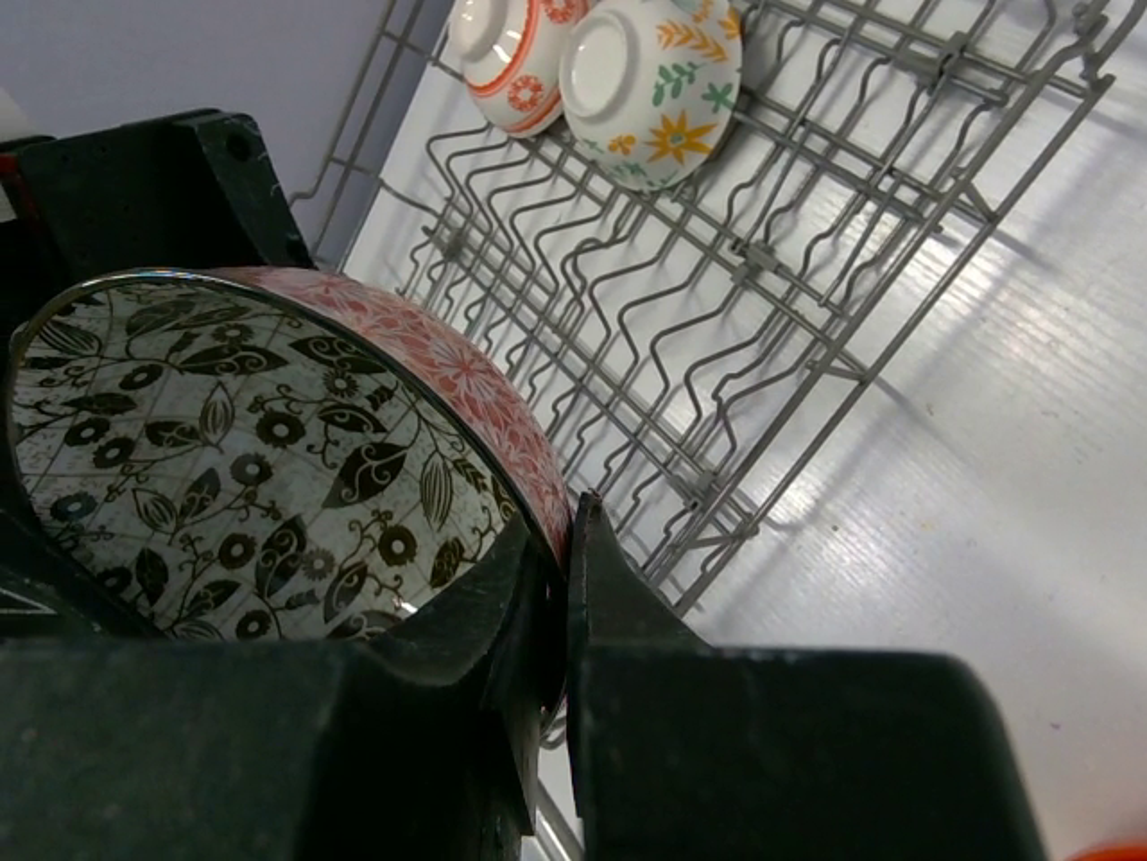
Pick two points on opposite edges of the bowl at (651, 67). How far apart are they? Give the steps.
Physical size ~ 9.8 cm
Edge pixels: (561, 95), (735, 95)
Size in pixels = 735 - 561 = 174 px
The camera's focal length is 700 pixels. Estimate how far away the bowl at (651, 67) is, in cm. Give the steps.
Distance from the camera = focal length * physical size / size in pixels = 700 * 9.8 / 174 = 39.4 cm
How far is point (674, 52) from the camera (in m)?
0.362
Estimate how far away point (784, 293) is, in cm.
38.3
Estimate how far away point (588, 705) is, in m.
0.032
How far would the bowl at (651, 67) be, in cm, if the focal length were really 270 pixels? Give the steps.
Distance from the camera = focal length * physical size / size in pixels = 270 * 9.8 / 174 = 15.2 cm
